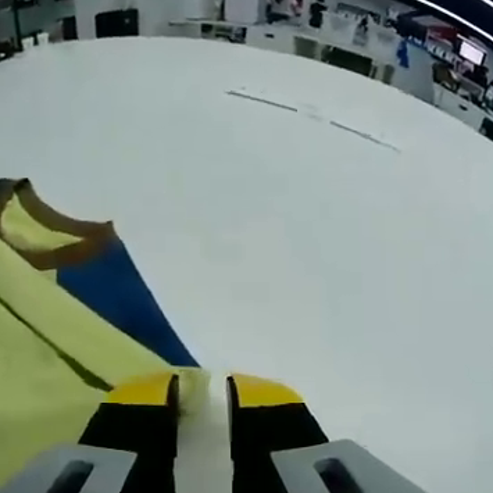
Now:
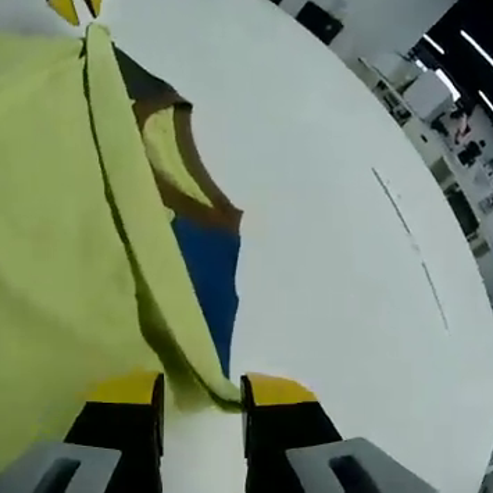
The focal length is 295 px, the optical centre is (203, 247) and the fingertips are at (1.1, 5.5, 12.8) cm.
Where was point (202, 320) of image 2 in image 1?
[128, 340]
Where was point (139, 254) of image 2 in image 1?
[42, 327]
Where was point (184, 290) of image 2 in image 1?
[96, 329]
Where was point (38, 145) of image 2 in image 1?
out of view
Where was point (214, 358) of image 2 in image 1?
[160, 364]
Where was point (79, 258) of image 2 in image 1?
[6, 362]
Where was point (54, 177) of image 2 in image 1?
out of view
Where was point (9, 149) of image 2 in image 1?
out of view
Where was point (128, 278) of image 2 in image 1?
[48, 349]
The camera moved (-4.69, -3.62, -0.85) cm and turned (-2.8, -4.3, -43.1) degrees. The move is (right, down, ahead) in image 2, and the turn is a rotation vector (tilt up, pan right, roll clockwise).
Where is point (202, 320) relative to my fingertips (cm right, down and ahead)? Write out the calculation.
Same point in image 1: (128, 340)
Lens distortion: small
Without the rotation = (128, 340) rotated by (2.8, 4.3, 43.1) degrees = (113, 258)
Disparity in x = 113 - 202 = -89 px
Pixels from centre = 113 - 203 = -90 px
Depth = (focal length * move right - pixels from centre * move ahead) / disparity = (295 * (-4.69) - (-90) * (-0.85)) / (-89) = (-1383.55 - 76.5) / (-89) = -1460.05 / (-89) = 16.4 cm
Right of the camera = (x - centre x) * depth / focal length = (202 - 203) * 16.4 / 295 = -0.1 cm
Down from the camera = (y - centre y) * depth / focal length = (320 - 247) * 16.4 / 295 = 4.1 cm
Offset = (right, down, depth) - fingertips = (-0.1, 4.1, 16.4) - (1.1, 5.5, 12.8) = (-1.2, -1.4, 3.6) cm
Between the fingers? no
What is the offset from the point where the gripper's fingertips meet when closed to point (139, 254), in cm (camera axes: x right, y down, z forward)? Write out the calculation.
Same point in image 1: (42, 327)
Lens distortion: too large to triangulate
Depth: about 16.2 cm
Right of the camera = (x - centre x) * depth / focal length = (139 - 203) * 16.2 / 295 = -3.5 cm
Down from the camera = (y - centre y) * depth / focal length = (254 - 247) * 16.2 / 295 = 0.4 cm
Offset = (right, down, depth) - fingertips = (-3.5, 0.4, 16.2) - (1.1, 5.5, 12.8) = (-4.6, -5.1, 3.4) cm
Between the fingers? no
